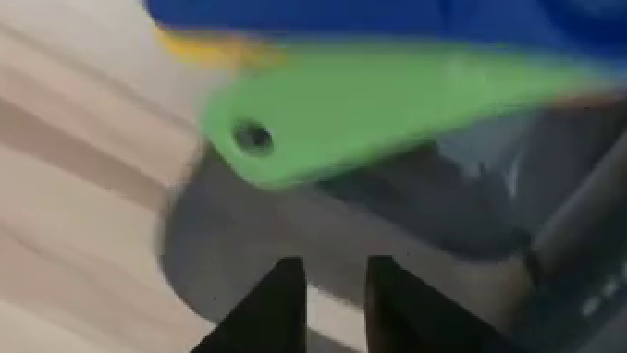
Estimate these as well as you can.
* **foreground pick, the spot at pixel x=391, y=281 vs the spot at pixel x=611, y=313:** the spot at pixel x=391, y=281
* **distance from the spot at pixel x=391, y=281 to the spot at pixel x=611, y=313:** 17.3 cm
* **the spot at pixel x=337, y=270 depth:** 24.7 cm
* **range to the spot at pixel x=590, y=60:** 13.2 cm
